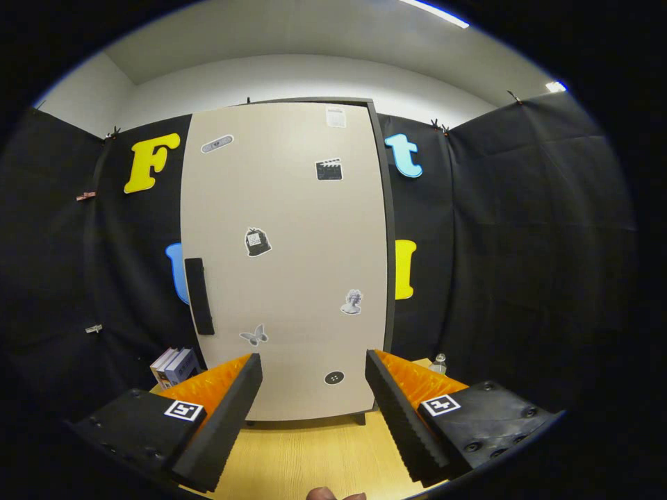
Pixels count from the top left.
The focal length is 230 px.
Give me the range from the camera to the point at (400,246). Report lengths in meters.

~0.859m

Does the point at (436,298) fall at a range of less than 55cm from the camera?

no

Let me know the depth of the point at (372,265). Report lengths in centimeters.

~35.3cm

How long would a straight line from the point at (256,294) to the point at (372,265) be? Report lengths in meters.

~0.185m

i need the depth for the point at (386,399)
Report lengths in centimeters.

~9.2cm

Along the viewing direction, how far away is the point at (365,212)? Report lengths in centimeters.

~34.9cm

